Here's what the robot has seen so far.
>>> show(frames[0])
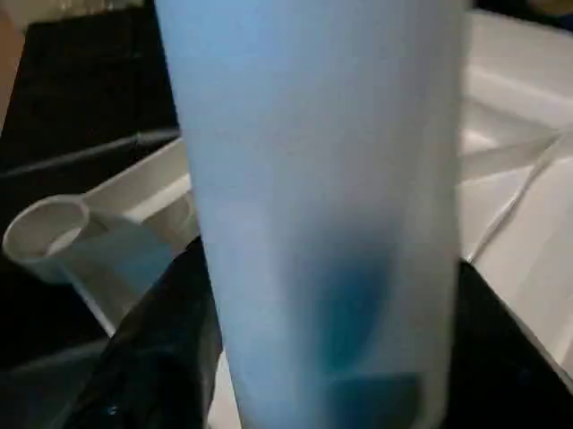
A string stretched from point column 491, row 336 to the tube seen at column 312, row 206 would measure 4 cm.
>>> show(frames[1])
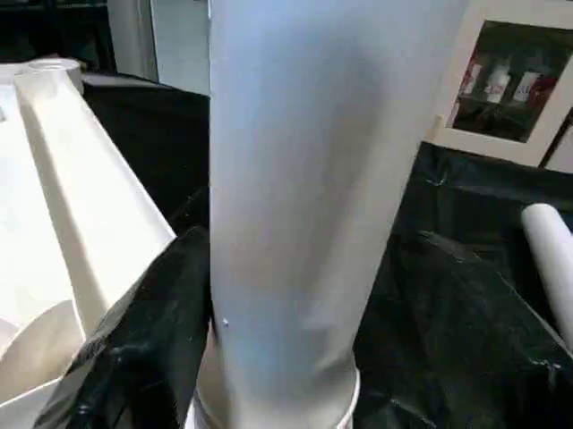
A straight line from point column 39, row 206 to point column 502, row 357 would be 32 cm long.
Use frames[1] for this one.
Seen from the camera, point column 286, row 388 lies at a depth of 8 cm.
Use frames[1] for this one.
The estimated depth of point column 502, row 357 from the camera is 6 cm.
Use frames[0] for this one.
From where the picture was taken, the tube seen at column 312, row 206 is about 5 cm away.
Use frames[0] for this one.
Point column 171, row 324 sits 6 cm from the camera.
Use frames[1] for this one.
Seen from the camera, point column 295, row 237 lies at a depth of 6 cm.
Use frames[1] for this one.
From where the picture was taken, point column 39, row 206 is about 28 cm away.
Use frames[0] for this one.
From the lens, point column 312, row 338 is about 6 cm away.
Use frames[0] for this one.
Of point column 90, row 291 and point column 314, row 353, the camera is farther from point column 90, row 291.
